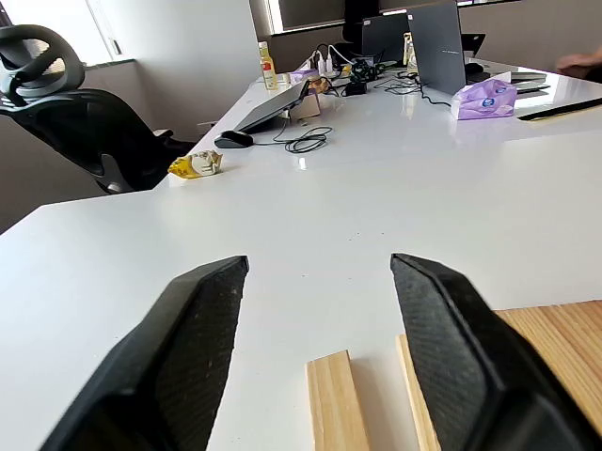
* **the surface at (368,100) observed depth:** 1.001 m
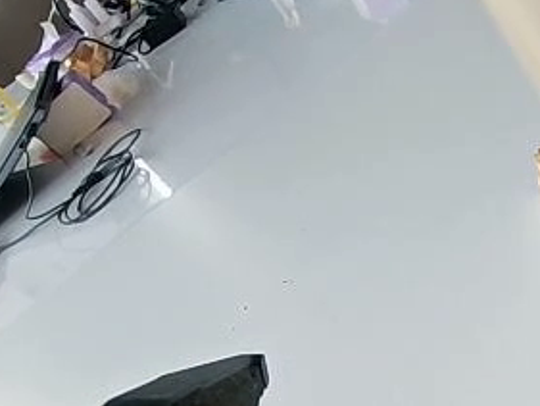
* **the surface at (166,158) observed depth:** 0.679 m
